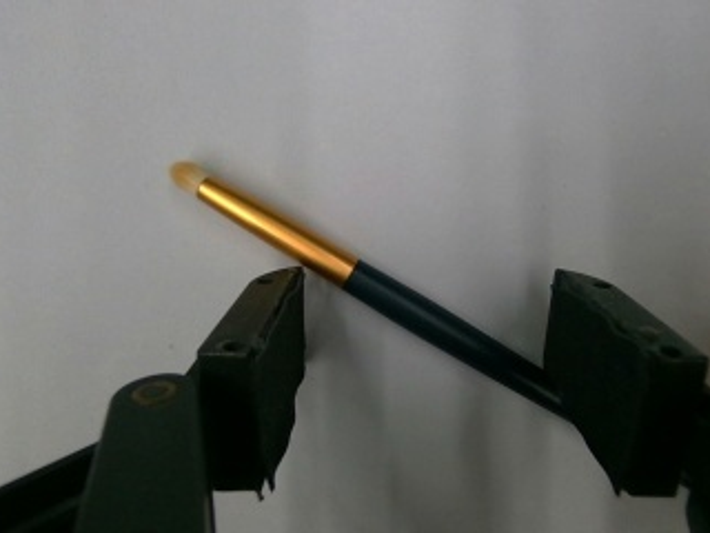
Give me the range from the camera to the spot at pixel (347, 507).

0.107 m.

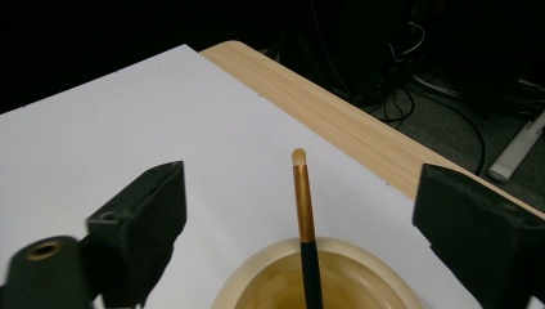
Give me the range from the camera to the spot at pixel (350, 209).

0.255 m.

